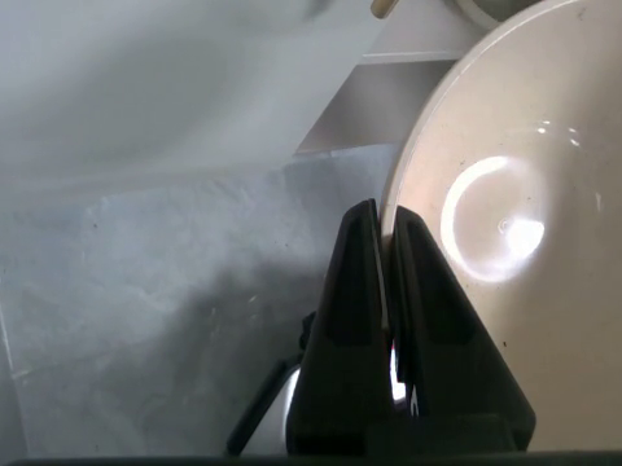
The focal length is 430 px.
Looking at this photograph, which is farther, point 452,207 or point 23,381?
point 23,381

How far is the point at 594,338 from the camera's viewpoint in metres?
0.150

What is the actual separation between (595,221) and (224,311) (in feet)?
2.095

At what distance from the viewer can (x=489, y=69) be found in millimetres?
121

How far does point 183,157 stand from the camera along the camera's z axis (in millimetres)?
496

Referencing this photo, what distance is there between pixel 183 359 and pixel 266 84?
511mm

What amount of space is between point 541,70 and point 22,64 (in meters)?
0.264

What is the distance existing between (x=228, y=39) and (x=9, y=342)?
0.605 m

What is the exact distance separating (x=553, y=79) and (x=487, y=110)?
0.078 ft

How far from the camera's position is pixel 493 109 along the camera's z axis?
138mm

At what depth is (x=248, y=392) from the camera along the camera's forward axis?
72.4 centimetres

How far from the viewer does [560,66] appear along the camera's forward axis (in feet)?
0.421

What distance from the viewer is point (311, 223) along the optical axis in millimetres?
782

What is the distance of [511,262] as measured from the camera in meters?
0.163

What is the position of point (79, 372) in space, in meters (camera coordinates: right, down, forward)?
(-0.347, 0.211, 0.662)

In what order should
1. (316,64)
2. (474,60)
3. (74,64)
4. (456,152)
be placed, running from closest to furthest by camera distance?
(474,60), (456,152), (74,64), (316,64)

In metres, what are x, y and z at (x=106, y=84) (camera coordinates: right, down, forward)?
(-0.134, -0.098, 0.291)

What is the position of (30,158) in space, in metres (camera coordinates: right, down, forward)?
(-0.244, -0.065, 0.390)

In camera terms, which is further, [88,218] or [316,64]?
[88,218]

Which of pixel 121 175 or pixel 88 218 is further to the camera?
pixel 88 218

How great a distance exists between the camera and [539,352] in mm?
152

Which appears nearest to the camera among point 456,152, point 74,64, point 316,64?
point 456,152

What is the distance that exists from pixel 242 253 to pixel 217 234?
0.053 meters
